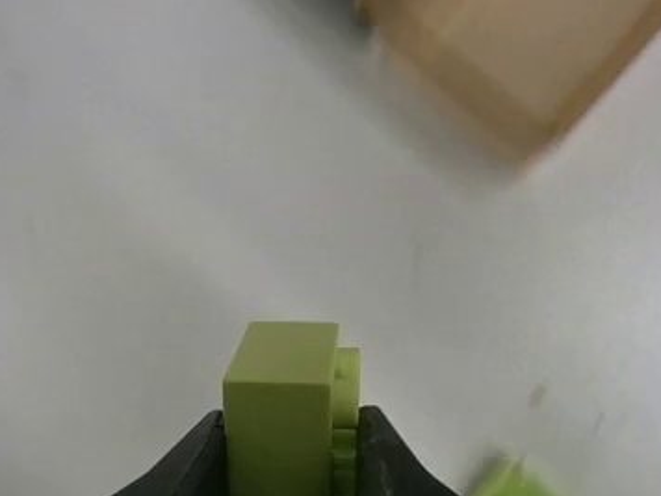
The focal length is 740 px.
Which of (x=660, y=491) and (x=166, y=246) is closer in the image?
(x=660, y=491)

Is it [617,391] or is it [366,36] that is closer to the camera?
[617,391]

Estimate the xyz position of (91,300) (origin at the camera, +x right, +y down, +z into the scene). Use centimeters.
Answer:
(-9.7, 2.1, 29.8)

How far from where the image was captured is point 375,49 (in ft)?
0.951

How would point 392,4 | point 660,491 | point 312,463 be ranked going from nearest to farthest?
point 312,463
point 660,491
point 392,4

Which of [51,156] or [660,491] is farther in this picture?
[51,156]

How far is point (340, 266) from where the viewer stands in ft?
0.934

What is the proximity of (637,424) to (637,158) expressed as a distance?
9.7cm

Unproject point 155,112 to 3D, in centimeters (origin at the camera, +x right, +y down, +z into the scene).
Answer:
(-7.0, -5.4, 30.0)

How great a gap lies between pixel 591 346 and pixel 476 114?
0.316 ft

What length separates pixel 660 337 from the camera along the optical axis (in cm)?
26.6

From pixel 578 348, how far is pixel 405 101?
0.113 meters

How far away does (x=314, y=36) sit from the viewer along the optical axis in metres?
0.294

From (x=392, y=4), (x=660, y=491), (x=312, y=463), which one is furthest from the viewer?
(x=392, y=4)

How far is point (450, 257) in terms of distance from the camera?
0.916ft

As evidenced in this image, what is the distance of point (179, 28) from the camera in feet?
0.989

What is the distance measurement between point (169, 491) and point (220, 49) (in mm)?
232

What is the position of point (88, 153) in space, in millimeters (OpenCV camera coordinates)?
(-99, -38, 303)

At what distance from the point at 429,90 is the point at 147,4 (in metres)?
0.119

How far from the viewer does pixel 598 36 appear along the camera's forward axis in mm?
277

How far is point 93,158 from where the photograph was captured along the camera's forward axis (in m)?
0.302

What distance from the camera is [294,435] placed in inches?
4.92

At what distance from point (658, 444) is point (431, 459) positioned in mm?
83
